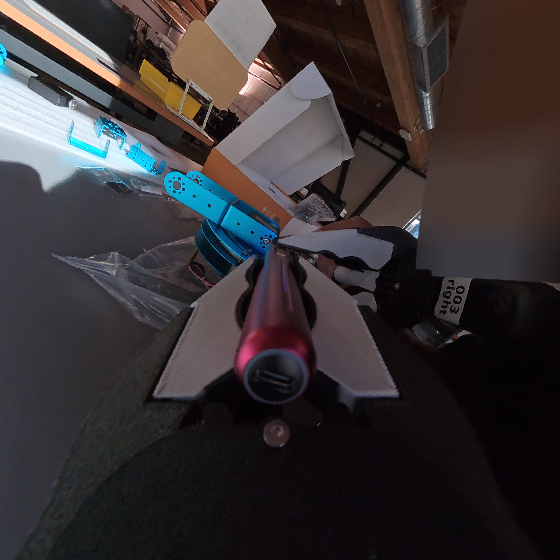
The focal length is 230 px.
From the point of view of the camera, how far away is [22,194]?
21.6cm

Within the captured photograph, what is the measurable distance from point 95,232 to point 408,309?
0.31m

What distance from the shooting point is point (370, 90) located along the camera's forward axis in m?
4.78

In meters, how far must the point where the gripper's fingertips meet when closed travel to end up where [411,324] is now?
0.15

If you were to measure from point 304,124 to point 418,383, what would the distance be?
0.73m

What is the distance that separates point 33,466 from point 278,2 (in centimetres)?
761.4

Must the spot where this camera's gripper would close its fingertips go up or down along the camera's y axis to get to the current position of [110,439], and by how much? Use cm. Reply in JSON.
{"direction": "down", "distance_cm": 5.1}

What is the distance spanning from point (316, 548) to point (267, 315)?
44 millimetres

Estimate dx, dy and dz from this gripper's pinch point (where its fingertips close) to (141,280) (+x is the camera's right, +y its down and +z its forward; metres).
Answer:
(-0.134, 0.015, 0.074)

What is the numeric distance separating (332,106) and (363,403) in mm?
640

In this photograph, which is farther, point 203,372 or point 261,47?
point 261,47

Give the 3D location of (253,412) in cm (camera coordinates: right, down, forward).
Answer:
(-2.2, 10.8, 19.2)

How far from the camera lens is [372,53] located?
3964 millimetres

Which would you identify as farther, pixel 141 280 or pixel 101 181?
pixel 101 181

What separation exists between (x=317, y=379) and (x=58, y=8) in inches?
88.09

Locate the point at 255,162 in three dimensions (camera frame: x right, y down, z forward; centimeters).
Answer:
(-7.6, -36.3, 72.8)

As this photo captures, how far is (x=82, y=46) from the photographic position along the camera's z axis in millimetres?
957

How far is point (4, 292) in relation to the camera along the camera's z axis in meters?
0.15

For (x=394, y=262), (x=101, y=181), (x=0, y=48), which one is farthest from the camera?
(x=0, y=48)

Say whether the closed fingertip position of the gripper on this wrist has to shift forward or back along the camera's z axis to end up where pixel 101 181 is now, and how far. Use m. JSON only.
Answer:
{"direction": "forward", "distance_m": 0.161}

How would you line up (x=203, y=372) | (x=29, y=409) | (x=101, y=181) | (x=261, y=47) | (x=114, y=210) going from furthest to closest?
(x=261, y=47) → (x=101, y=181) → (x=114, y=210) → (x=29, y=409) → (x=203, y=372)

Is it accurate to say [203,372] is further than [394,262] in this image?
No

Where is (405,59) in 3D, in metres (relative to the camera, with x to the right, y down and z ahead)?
(1.704, -2.984, 3.181)

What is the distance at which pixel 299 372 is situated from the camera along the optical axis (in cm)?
5.7

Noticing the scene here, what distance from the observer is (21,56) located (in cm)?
80.8

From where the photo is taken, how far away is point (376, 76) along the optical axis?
458.7 centimetres

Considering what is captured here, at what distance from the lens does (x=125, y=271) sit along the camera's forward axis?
0.727ft
